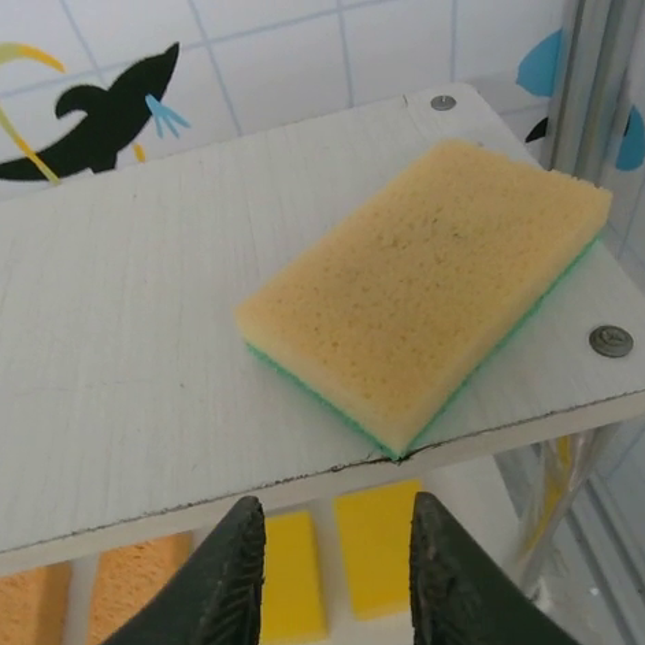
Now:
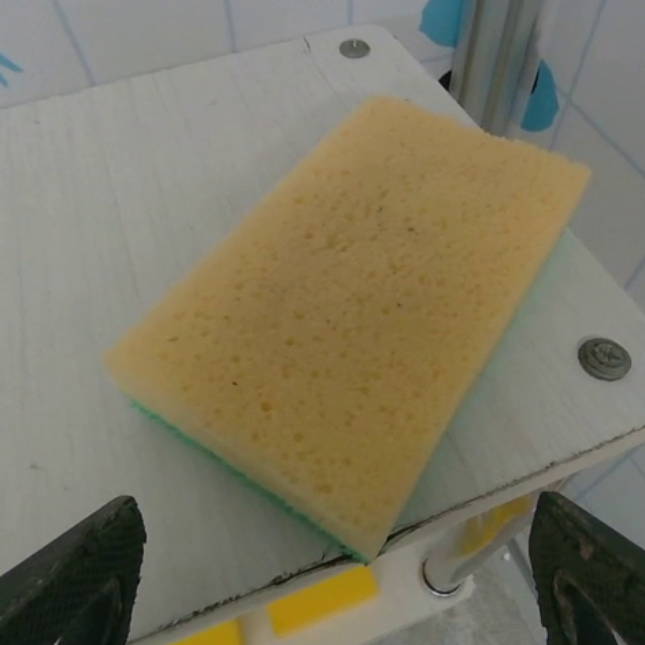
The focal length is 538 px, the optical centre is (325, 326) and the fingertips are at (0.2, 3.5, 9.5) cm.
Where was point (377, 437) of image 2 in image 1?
[407, 367]
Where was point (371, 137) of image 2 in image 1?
[437, 169]
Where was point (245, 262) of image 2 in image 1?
[332, 254]
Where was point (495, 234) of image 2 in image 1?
[520, 239]
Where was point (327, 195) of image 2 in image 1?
[398, 210]
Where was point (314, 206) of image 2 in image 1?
[386, 217]
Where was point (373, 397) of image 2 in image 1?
[408, 343]
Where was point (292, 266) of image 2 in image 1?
[364, 257]
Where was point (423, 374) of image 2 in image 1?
[447, 330]
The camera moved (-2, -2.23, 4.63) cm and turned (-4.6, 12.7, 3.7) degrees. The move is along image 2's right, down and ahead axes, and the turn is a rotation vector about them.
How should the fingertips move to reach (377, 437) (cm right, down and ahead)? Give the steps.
Match in image 1: (407, 367)
Lens distortion: small
Without the rotation = (407, 367) rotated by (4.6, -12.7, -3.7) degrees = (288, 322)
Disparity in y = 322 - 437 = -115 px
Pixels from centre = 322 - 326 = -4 px
Depth = (focal length * move down - pixels from centre * move ahead) / disparity = (538 * (-2.23) - (-4) * 4.63) / (-115) = (-1199.74 - (-18.52)) / (-115) = -1181.22 / (-115) = 10.3 cm
Right of the camera = (x - centre x) * depth / focal length = (377 - 325) * 10.3 / 538 = 1.0 cm
Down from the camera = (y - centre y) * depth / focal length = (437 - 326) * 10.3 / 538 = 2.1 cm
From the fingertips = (right, down, depth) - fingertips = (1.0, 2.1, 10.3) - (0.2, 3.5, 9.5) = (0.8, -1.4, 0.8) cm
Between the fingers? maybe
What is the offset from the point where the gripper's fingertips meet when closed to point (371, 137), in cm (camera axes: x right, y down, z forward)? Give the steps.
Match in image 1: (437, 169)
Lens distortion: small
Without the rotation = (437, 169) rotated by (4.6, -12.7, -3.7) degrees = (306, 121)
Disparity in x = 306 - 371 = -65 px
Pixels from centre = 306 - 325 = -19 px
Depth = (focal length * move right - pixels from centre * move ahead) / disparity = (538 * (-2) - (-19) * 4.63) / (-65) = (-1076 - (-87.97)) / (-65) = -988.03 / (-65) = 15.2 cm
Right of the camera = (x - centre x) * depth / focal length = (371 - 325) * 15.2 / 538 = 1.3 cm
Down from the camera = (y - centre y) * depth / focal length = (137 - 326) * 15.2 / 538 = -5.3 cm
From the fingertips = (right, down, depth) - fingertips = (1.3, -5.3, 15.2) - (0.2, 3.5, 9.5) = (1.1, -8.8, 5.7) cm
Between the fingers? no
